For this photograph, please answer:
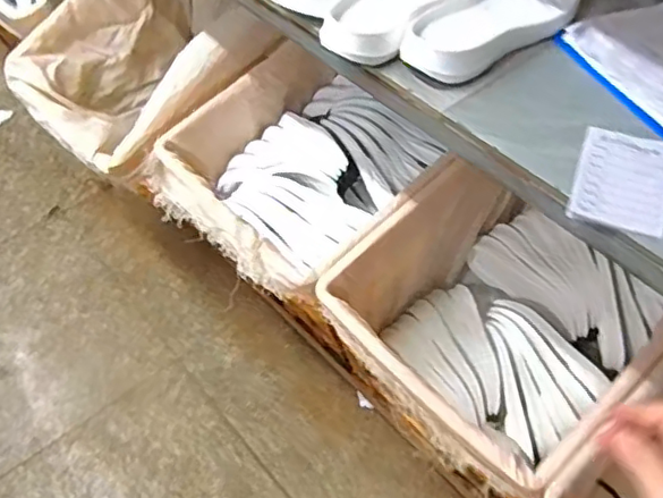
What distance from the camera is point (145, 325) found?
1.706 metres

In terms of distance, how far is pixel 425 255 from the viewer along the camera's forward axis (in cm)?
125.0

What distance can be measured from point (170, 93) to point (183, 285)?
632 millimetres

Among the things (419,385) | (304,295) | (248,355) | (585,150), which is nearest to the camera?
(585,150)

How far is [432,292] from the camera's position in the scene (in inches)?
54.36

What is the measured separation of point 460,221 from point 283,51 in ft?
1.703

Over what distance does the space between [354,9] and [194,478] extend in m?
1.077

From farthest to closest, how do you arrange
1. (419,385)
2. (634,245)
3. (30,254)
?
(30,254)
(419,385)
(634,245)

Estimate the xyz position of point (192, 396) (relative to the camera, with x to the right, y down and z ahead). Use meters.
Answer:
(-0.318, 0.342, 1.583)

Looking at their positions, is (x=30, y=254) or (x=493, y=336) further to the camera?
(x=30, y=254)

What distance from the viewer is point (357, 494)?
1.390m

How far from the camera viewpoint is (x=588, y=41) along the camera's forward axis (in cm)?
72.9

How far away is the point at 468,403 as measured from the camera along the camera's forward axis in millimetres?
1256

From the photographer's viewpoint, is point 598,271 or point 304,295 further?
point 598,271

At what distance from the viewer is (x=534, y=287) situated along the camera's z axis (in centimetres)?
133.7

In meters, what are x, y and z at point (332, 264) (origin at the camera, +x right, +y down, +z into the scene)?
(0.005, 0.026, 1.107)

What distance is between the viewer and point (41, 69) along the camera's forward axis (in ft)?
5.139

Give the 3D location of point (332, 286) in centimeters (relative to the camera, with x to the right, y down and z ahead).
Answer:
(0.5, 6.2, 110.1)

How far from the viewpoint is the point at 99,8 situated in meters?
1.580

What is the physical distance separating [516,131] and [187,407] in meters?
1.143

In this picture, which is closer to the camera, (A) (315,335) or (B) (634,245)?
(B) (634,245)

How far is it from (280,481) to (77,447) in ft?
1.500

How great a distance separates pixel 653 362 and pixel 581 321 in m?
0.343
